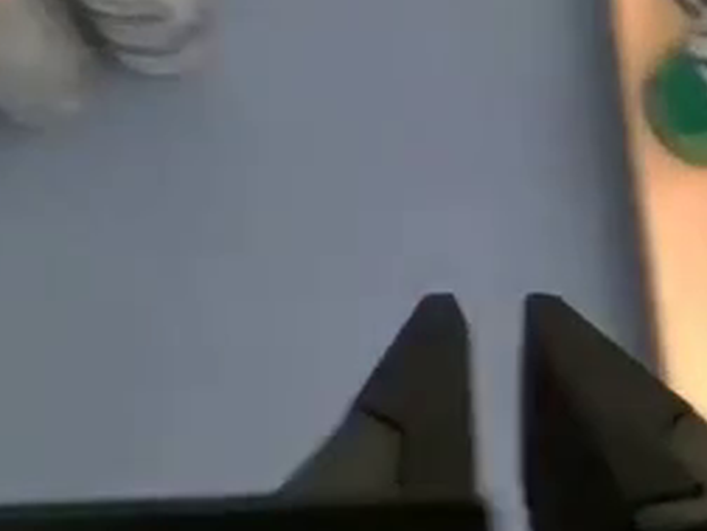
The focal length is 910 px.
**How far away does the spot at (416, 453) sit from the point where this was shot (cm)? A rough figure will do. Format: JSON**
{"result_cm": 7}

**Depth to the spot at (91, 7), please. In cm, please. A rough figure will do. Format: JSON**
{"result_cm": 38}

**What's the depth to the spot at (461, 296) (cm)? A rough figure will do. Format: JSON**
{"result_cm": 45}

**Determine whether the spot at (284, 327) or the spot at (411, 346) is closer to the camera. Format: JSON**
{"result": "spot at (411, 346)"}

